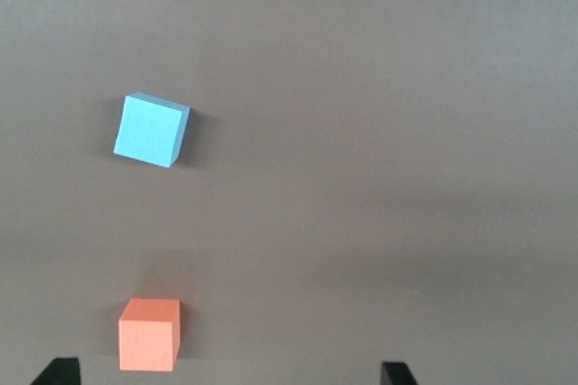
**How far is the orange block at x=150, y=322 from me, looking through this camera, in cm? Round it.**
58 cm

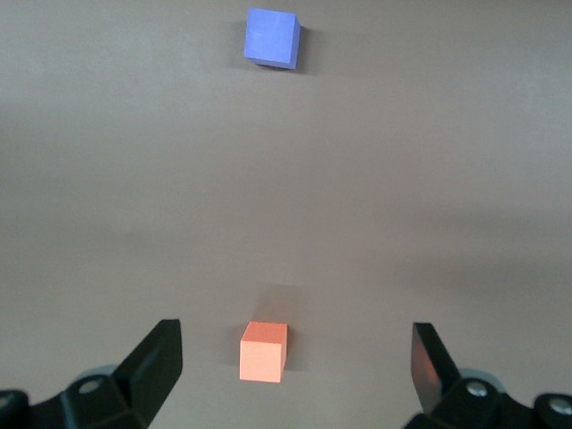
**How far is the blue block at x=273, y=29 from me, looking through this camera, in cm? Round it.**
49 cm

